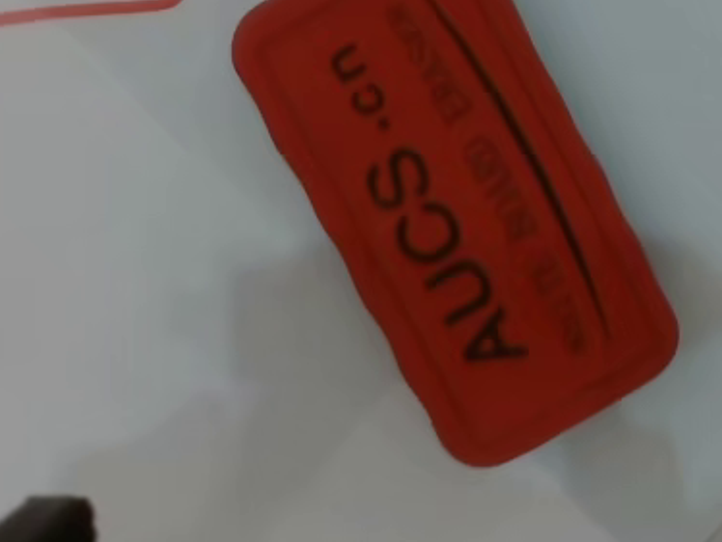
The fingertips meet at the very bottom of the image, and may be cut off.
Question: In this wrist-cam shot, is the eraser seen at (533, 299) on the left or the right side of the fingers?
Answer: right

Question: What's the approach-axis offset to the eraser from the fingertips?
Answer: 131 mm

